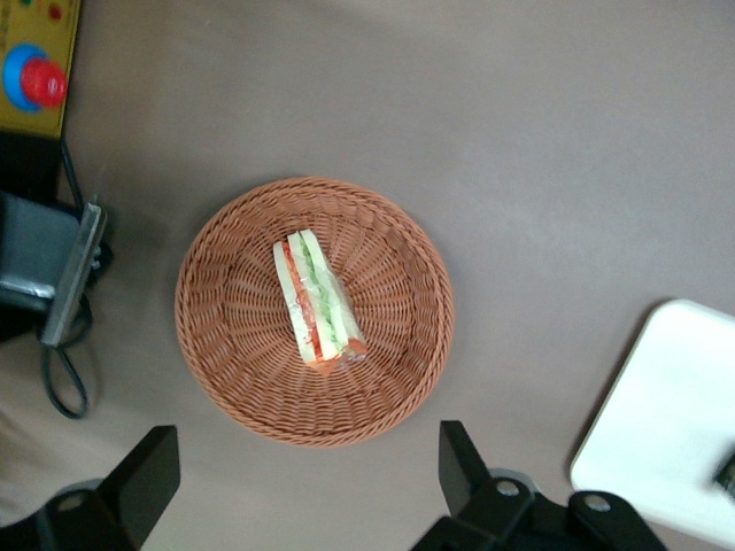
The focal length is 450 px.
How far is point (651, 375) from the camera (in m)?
0.525
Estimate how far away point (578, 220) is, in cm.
49.4
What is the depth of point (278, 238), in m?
0.488
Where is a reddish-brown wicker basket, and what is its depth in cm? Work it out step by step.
Location: (233, 326)
Endpoints: (217, 214), (413, 410)
Size in the image = √((413 − 217)² + (410 − 214)²) = 277 px
Physical size ≈ 29.1 cm
Depth = focal length × physical size ÷ size in the image = 450 × 29.1 ÷ 277 = 47.3 cm
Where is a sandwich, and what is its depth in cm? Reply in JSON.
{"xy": [330, 339], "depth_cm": 39.9}
